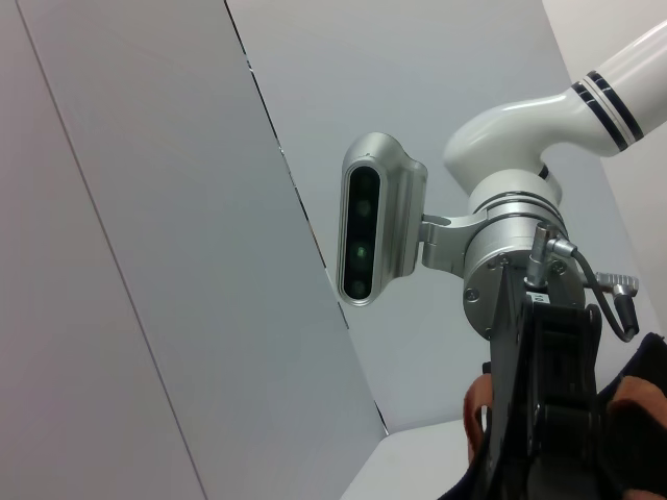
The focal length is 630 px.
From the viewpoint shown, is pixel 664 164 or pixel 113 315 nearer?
pixel 113 315

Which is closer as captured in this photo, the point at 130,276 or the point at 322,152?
the point at 130,276

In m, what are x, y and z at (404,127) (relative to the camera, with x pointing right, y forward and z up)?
(0.108, 0.877, 0.173)

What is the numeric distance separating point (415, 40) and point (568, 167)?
26.0 cm

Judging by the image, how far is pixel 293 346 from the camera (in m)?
0.83

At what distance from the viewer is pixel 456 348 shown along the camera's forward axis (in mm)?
908

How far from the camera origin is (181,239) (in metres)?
0.70

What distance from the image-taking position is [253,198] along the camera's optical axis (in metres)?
0.85

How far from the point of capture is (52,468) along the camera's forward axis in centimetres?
48.7

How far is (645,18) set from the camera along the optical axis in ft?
2.62

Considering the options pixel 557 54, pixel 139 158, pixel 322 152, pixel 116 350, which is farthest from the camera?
pixel 322 152

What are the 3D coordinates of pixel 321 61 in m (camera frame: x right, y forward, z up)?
(-0.007, 0.906, 0.272)

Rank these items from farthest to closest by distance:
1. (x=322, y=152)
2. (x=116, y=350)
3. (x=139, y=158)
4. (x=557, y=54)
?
1. (x=322, y=152)
2. (x=557, y=54)
3. (x=139, y=158)
4. (x=116, y=350)

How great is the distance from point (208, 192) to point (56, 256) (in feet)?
0.83

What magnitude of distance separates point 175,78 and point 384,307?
43.0cm

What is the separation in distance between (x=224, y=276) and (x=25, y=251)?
10.25 inches

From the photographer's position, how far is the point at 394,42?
2.827 ft

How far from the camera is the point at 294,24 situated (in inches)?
35.87

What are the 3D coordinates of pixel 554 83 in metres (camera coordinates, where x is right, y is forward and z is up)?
(0.284, 0.797, 0.211)

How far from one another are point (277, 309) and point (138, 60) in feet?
1.13

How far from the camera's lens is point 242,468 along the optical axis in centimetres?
67.8

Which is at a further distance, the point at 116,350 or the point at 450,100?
the point at 450,100

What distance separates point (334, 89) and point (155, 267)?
1.313ft
